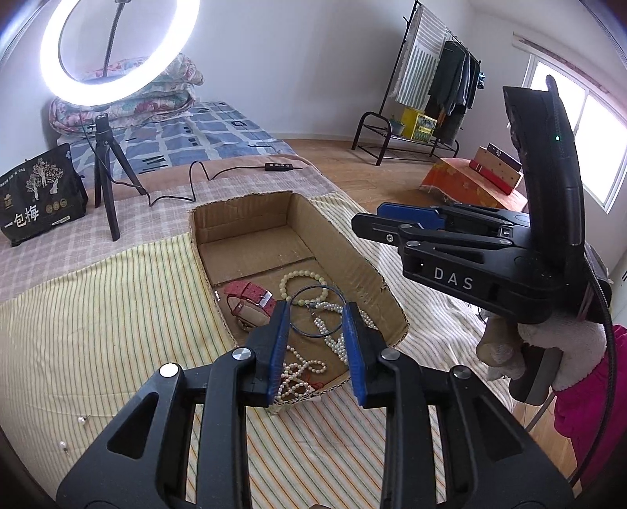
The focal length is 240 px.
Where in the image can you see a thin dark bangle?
[294,327]

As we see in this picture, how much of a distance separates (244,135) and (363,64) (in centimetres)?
156.0

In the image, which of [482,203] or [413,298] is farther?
[482,203]

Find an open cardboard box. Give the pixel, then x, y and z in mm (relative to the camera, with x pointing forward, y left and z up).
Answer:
(345, 243), at (307, -39, 5)

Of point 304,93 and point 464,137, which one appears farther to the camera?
point 464,137

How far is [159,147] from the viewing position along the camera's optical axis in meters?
0.60

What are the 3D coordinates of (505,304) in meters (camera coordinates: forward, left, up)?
(0.076, -0.080, -0.024)

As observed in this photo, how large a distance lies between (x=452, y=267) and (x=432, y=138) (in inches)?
106.10

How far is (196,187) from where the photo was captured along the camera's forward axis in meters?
0.43

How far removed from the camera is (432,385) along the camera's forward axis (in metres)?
0.06

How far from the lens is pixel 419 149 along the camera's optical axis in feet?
8.22

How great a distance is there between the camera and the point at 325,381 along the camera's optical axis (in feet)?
0.72

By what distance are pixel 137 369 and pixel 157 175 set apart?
42.1cm

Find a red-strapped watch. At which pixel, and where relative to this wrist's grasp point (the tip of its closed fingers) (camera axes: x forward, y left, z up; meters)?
(250, 295), offset (0.085, 0.059, -0.010)

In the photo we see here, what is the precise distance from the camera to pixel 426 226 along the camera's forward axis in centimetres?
17.0

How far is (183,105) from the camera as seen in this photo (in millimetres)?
836

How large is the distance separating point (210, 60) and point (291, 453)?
1735 millimetres

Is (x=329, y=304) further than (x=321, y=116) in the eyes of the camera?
No

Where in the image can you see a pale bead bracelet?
(301, 276)

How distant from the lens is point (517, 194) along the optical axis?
1466 millimetres

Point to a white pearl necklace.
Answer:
(333, 345)

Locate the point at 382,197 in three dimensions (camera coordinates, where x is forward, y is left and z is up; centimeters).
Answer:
(135.2, -39.7, 29.3)
